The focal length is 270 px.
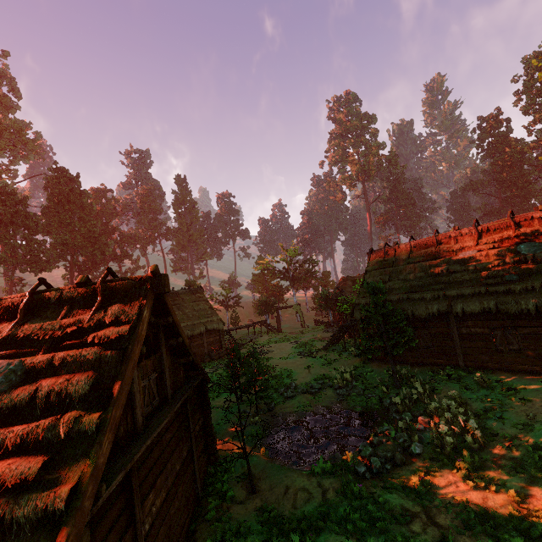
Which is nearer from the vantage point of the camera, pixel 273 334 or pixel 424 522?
pixel 424 522

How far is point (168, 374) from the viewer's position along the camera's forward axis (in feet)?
31.1

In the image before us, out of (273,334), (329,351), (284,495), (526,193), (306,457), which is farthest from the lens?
(526,193)

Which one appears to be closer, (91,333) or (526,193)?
(91,333)

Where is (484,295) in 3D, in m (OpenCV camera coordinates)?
(11.08, 1.25, 14.05)

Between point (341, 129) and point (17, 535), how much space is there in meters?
81.4

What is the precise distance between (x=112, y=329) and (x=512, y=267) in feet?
58.5

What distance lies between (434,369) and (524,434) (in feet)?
20.5

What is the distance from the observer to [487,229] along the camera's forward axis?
16.5 m

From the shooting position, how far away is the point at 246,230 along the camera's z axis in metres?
75.6

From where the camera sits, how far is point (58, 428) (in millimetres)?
4840

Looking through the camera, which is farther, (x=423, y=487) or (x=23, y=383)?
(x=423, y=487)

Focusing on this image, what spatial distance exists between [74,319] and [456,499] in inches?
458

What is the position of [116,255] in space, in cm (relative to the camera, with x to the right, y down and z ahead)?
(-2889, -293, 5066)

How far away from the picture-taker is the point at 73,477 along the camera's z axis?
14.4 feet

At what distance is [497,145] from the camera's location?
5766 cm

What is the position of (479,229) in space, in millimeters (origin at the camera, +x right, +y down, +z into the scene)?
(12927, -2596, 16781)

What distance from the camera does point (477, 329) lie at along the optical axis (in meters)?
14.4

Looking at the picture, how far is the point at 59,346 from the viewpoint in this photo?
6.51 metres

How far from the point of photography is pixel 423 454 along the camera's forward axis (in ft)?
33.2

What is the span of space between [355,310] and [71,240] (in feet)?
159

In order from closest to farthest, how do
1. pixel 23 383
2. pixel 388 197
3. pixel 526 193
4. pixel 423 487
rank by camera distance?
pixel 23 383 < pixel 423 487 < pixel 526 193 < pixel 388 197

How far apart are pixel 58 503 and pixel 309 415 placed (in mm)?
13534
